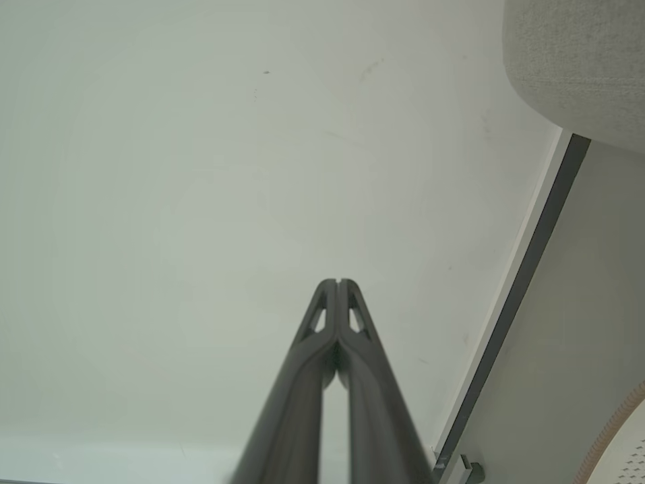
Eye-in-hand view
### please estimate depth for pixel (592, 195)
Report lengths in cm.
58.5 cm

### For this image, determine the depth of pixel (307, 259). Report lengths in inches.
27.3 in

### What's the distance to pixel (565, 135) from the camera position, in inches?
22.6 in

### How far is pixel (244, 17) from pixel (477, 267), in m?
0.623 m

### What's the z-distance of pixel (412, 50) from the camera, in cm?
54.1 cm

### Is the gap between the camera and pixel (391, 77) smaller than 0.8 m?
yes

